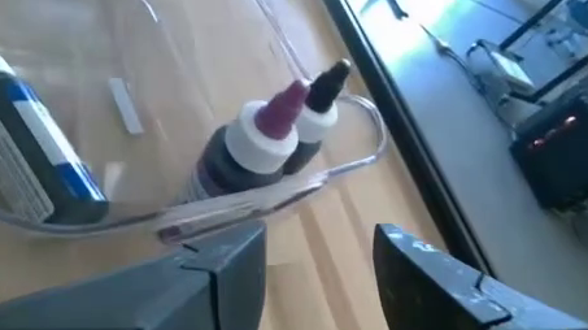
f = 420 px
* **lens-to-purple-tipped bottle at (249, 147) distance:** 16.3 cm.
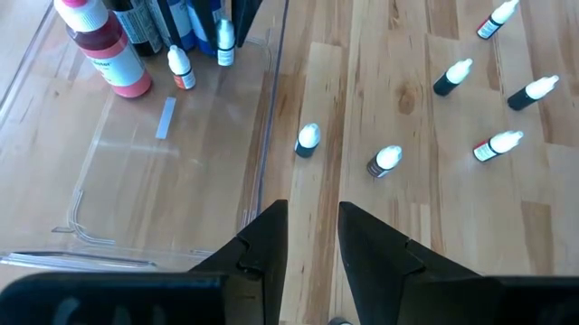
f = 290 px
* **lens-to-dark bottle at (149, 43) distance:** 28.7 cm.
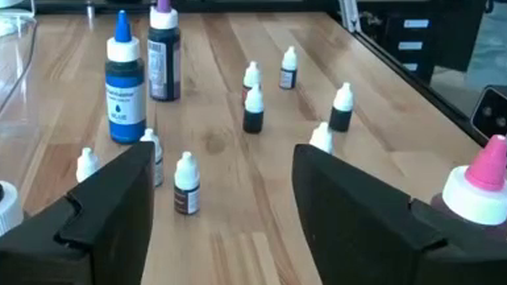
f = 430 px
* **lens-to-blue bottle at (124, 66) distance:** 36.1 cm.
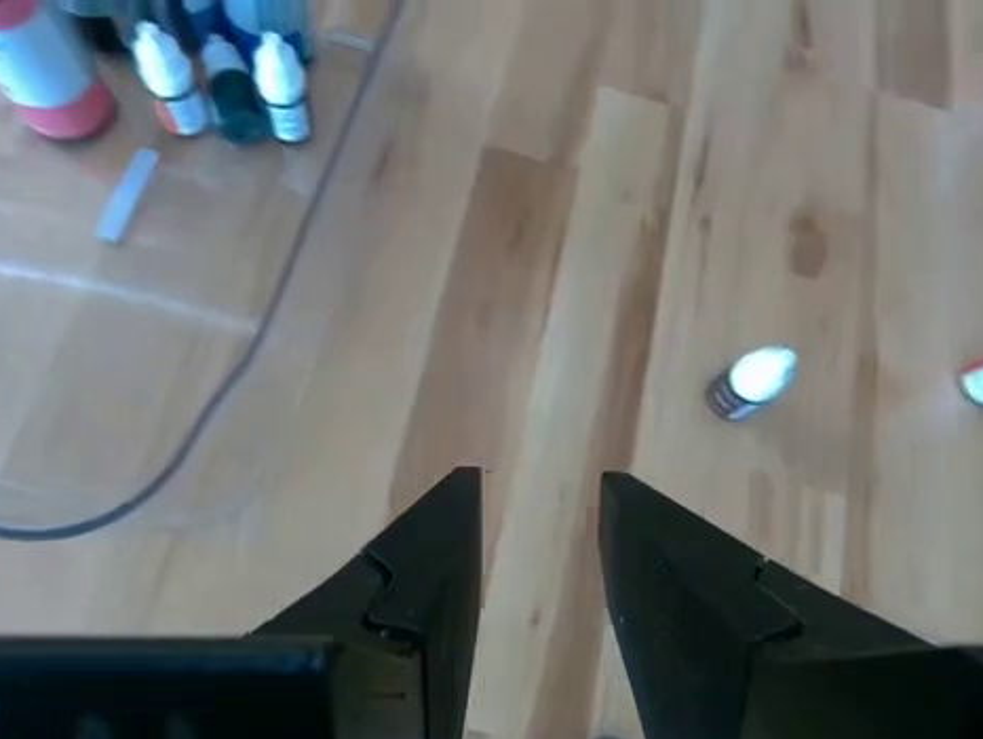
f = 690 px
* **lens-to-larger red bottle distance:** 23.2 cm.
